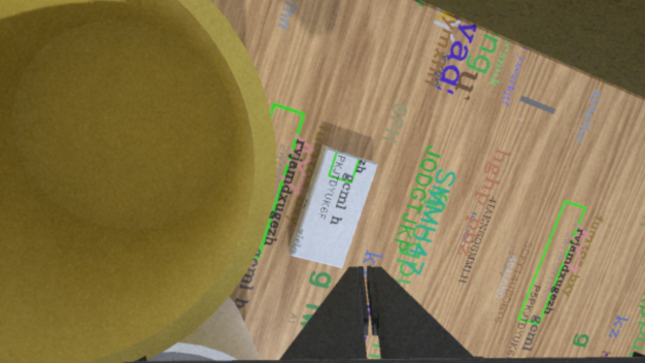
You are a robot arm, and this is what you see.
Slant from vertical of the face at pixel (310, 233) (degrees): 90
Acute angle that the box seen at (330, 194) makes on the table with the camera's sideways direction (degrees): 71
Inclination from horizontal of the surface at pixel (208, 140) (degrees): 0
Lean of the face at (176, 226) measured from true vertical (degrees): 3
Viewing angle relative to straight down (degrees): 16
